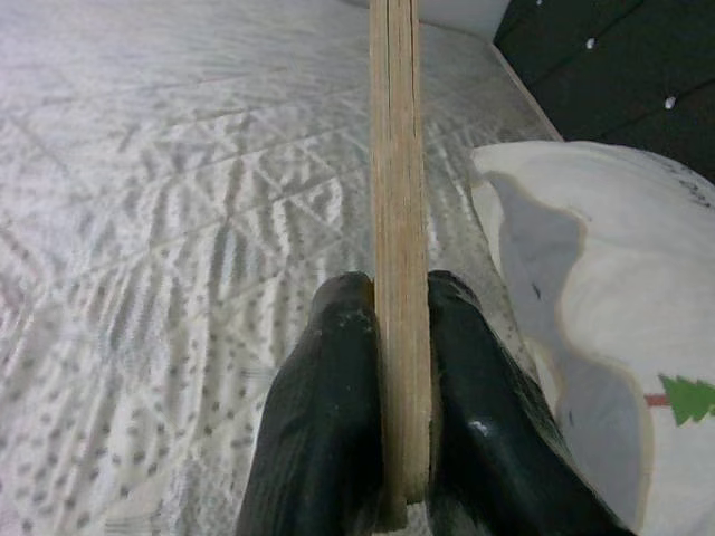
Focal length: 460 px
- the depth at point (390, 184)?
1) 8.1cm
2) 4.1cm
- 1
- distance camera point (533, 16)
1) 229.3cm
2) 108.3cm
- 2
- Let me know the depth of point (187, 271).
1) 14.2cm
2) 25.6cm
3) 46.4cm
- 3
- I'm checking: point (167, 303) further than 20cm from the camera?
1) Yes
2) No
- 1
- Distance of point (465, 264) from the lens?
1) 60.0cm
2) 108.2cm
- 1
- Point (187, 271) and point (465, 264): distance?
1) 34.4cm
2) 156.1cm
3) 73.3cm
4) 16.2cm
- 1
